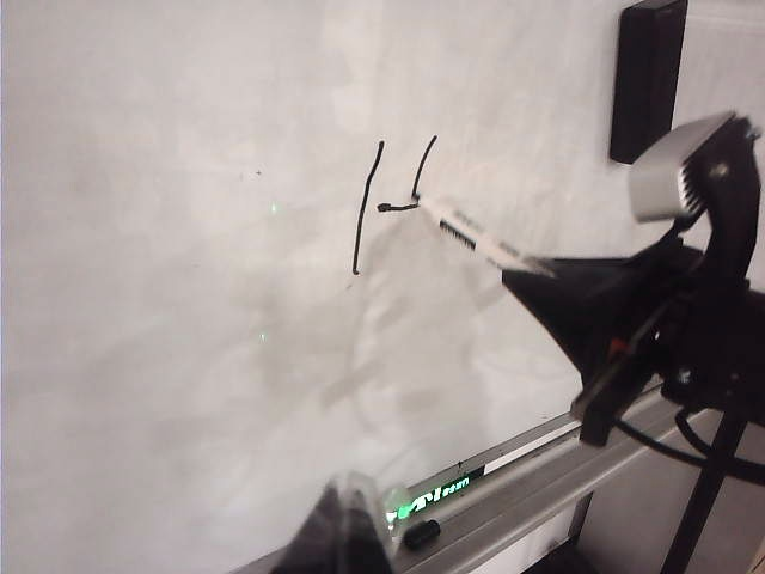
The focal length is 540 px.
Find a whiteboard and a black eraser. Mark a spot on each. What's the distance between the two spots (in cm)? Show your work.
Whiteboard: at (203, 364), depth ≈ 30.9 cm
Black eraser: at (652, 26), depth ≈ 39.3 cm
Difference across the image ≈ 37.5 cm
Depth difference = 39.3 − 30.9 = 8.4 cm
Straight-line distance = √(difference across the image² + depth difference²) = √(37.5² + 8.4²) = 38.4 cm
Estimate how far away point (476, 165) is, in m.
0.379
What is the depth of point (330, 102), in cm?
29.1
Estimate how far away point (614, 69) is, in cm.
43.1
